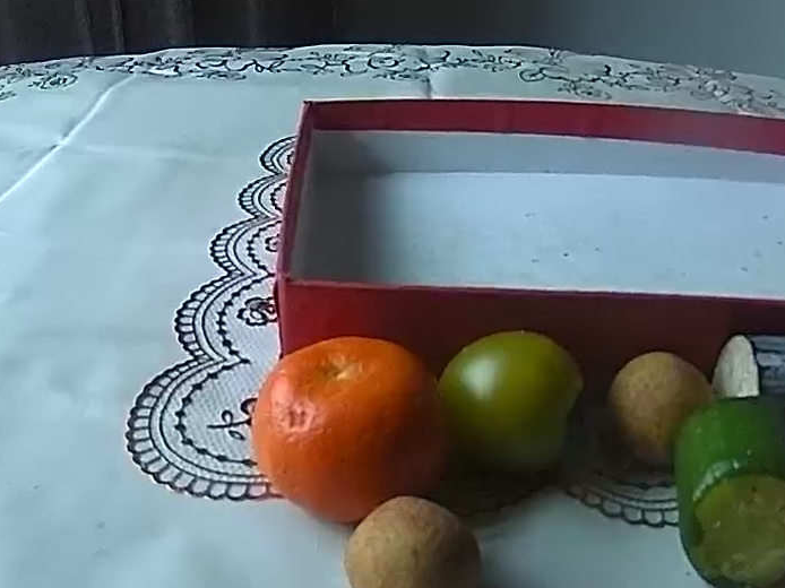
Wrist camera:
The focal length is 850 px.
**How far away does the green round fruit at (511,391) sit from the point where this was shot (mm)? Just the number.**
189

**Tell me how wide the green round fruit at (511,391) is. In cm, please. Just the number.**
3.2

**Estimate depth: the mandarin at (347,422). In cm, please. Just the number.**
17.9

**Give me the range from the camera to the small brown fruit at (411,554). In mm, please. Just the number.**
157

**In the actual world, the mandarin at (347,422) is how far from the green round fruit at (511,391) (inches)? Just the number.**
1.6

